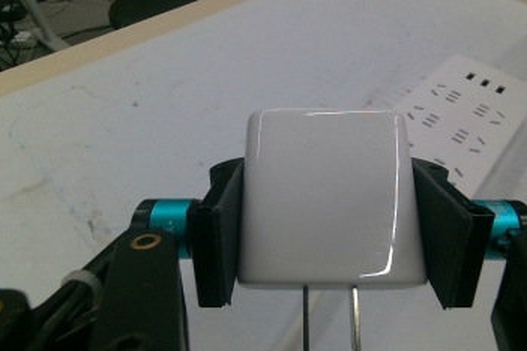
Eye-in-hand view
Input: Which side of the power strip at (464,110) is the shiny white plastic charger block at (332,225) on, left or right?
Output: Left
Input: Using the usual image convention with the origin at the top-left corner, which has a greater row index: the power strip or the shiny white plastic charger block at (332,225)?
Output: The shiny white plastic charger block
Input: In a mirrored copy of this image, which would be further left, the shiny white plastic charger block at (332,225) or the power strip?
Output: The power strip
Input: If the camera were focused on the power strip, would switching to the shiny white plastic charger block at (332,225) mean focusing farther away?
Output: No
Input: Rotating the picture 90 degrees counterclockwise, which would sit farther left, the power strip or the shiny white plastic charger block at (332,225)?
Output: The power strip
